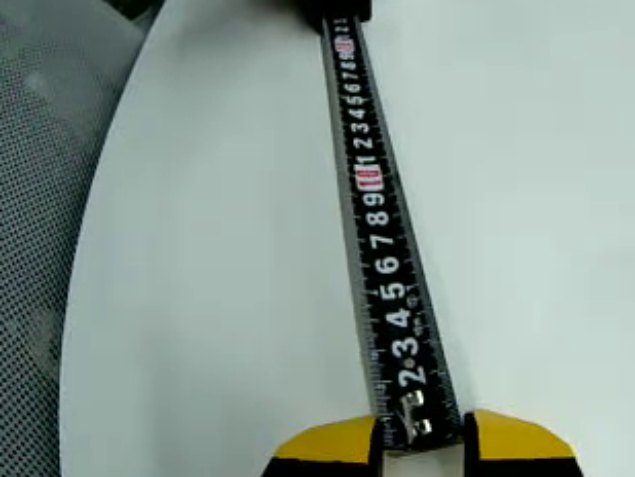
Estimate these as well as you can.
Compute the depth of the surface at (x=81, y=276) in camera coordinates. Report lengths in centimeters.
21.1 centimeters

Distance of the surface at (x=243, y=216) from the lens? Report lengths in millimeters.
192 millimeters

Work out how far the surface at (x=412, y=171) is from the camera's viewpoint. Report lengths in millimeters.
175 millimeters

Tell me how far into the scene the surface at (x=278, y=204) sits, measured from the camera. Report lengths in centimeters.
19.0 centimeters

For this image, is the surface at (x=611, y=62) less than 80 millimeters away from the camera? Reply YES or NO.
NO

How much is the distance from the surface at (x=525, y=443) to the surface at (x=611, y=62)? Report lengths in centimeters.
19.4 centimeters

